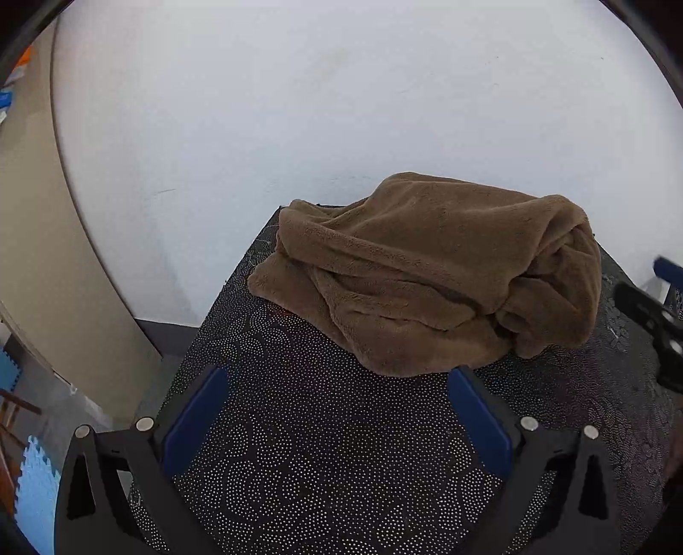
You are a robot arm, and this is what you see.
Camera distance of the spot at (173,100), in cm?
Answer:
It's roughly 33.3 cm from the lens.
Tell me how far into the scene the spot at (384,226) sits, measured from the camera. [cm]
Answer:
Somewhere near 23.0 cm.
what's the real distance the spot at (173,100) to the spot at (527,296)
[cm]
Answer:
Looks like 61.7 cm.
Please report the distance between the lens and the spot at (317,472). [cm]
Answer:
It's roughly 14.8 cm from the lens.
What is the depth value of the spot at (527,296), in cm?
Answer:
Looks like 17.9 cm.
